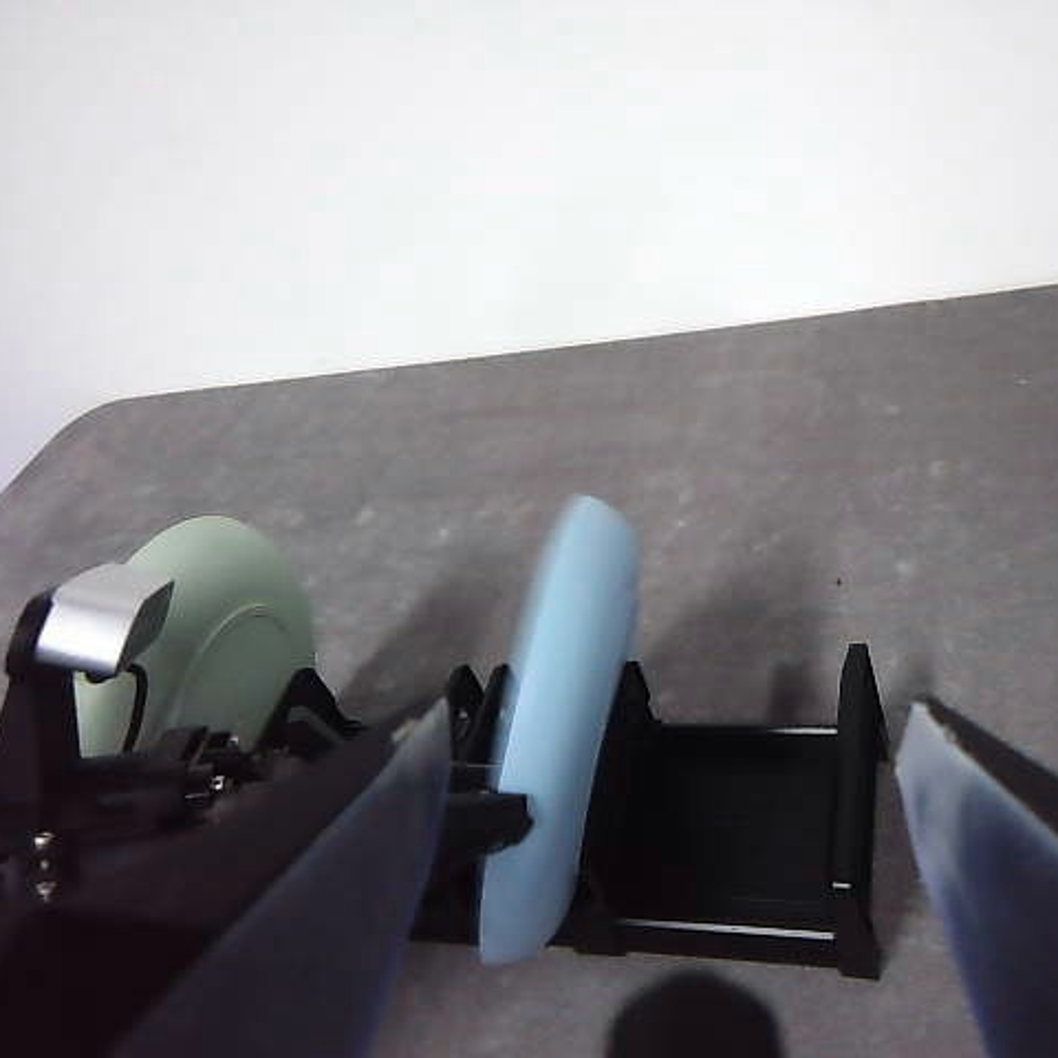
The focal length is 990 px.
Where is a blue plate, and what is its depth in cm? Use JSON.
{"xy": [556, 706], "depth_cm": 34.5}
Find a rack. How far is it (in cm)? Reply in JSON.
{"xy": [748, 825], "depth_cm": 48.2}
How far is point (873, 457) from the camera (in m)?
0.658
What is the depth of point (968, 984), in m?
0.110
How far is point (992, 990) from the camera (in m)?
0.104
